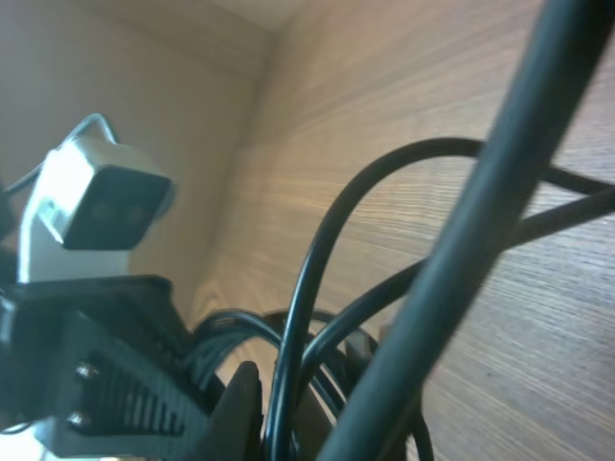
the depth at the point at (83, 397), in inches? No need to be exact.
6 in.
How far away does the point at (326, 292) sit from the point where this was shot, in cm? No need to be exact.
42 cm.
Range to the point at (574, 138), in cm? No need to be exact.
24 cm.
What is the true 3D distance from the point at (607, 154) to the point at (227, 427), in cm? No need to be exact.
24 cm.
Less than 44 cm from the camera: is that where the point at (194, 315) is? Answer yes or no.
No.
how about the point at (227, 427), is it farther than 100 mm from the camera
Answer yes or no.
No.
